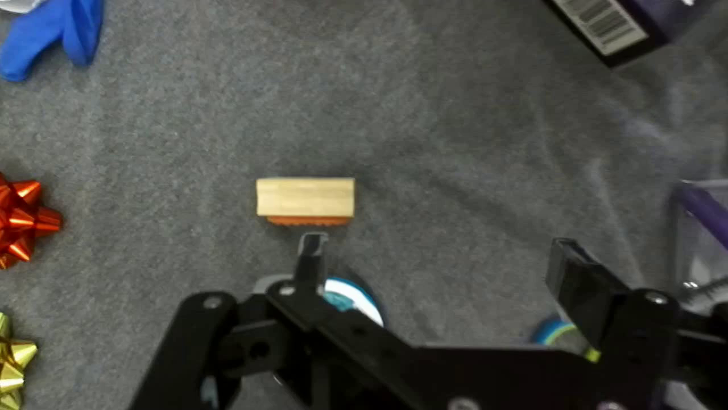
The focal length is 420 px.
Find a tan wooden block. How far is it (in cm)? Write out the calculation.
Location: (292, 197)
Endpoints: (257, 197), (354, 197)
Size in the image = 354 - 257 = 97 px
Actual size ≈ 5.4 cm
Distance from the camera = focal length × actual size / size in the image = 420 × 5.4 / 97 = 23.4 cm
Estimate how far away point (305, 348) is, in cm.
9.9
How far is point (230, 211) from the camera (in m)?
0.268
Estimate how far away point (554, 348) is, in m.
0.097
